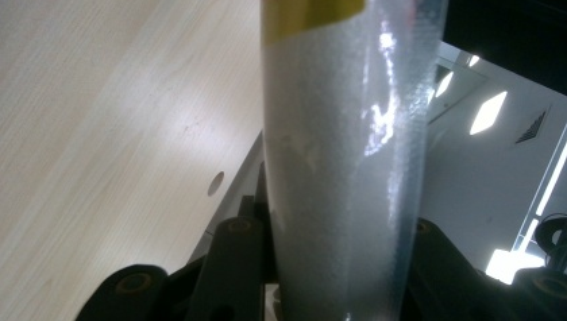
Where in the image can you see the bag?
(342, 166)
